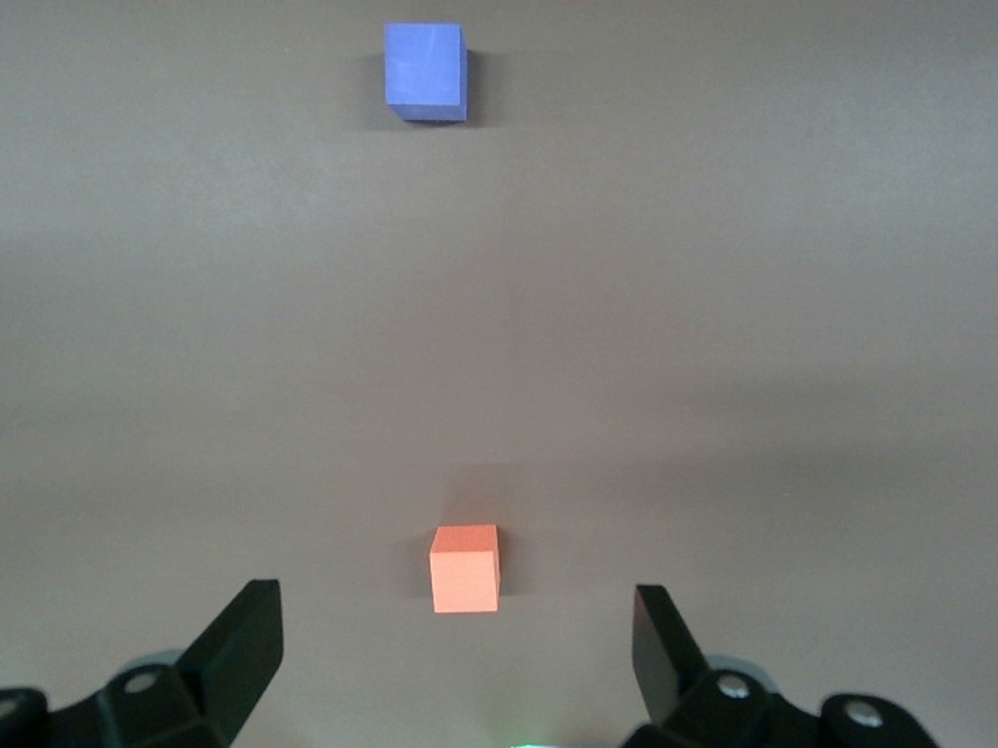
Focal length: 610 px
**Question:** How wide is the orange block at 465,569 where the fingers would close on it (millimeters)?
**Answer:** 66 mm

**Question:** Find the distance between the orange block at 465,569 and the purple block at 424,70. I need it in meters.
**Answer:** 0.436 m

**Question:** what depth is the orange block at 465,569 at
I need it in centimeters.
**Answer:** 56.8 cm

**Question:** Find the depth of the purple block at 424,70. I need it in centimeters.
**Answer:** 47.9 cm

